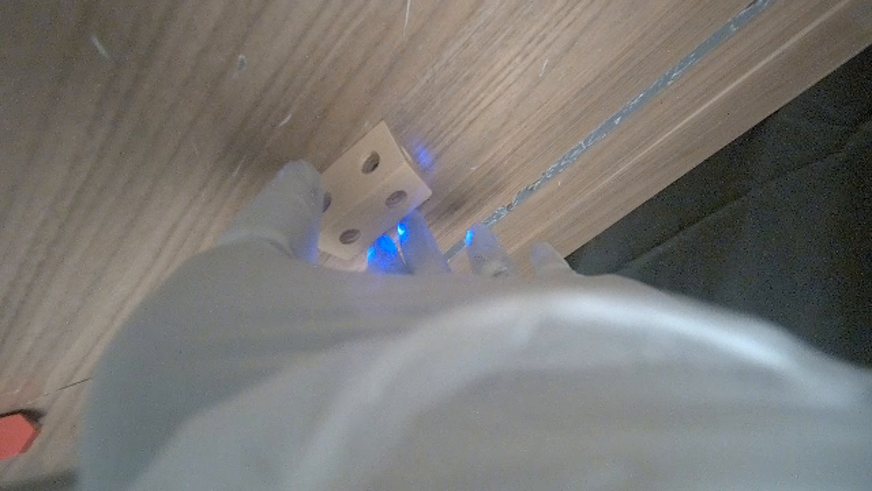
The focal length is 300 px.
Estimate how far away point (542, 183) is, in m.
0.26
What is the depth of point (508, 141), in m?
0.20
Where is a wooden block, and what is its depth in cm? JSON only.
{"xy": [374, 184], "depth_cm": 13.7}
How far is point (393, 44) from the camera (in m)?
0.12
